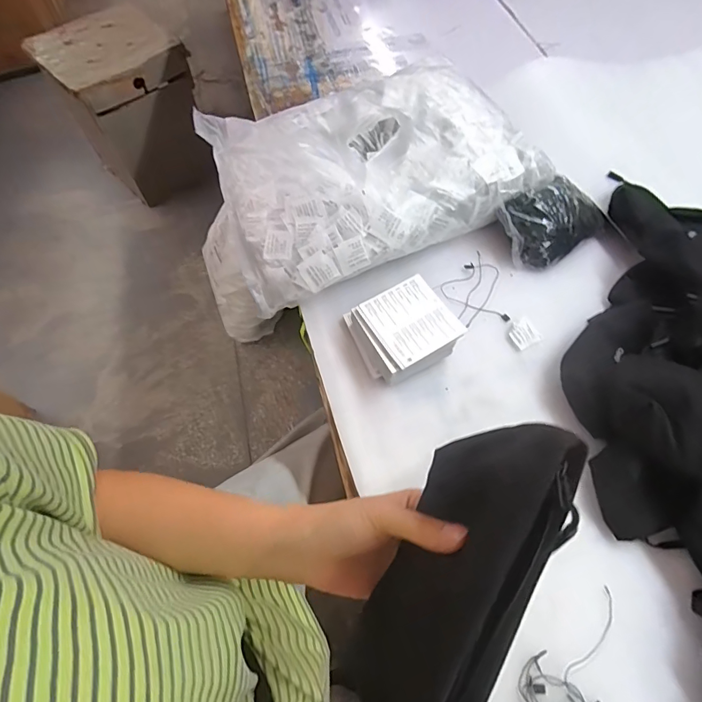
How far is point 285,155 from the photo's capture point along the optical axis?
0.60 meters

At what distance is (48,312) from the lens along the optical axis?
1562 mm

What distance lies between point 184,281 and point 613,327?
148.5cm

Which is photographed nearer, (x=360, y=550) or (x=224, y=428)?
(x=360, y=550)

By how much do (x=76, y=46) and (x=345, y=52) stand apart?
1.15m

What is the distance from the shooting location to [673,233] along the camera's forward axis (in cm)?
54.8

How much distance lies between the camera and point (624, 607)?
0.41 m

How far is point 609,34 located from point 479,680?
1.43m

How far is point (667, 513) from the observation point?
0.43 metres

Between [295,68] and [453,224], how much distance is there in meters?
0.56

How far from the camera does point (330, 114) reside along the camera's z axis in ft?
2.15

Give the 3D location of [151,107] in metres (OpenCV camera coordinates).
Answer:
(-0.696, -0.848, 1.493)

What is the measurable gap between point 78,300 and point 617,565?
176.9 centimetres

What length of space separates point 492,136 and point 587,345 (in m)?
0.32

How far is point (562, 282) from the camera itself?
0.59m

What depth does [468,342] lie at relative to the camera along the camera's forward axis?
21.80 inches

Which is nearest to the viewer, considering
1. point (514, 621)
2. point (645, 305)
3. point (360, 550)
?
point (514, 621)

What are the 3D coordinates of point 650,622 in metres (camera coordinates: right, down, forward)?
(0.284, 0.257, 0.407)

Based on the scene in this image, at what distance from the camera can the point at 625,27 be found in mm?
1108

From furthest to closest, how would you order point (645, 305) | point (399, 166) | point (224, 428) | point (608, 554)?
point (224, 428), point (399, 166), point (645, 305), point (608, 554)

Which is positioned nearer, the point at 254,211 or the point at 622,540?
the point at 622,540

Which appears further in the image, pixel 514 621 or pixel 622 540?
pixel 622 540

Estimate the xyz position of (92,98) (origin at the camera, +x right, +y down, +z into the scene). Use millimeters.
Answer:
(-834, -815, 1379)
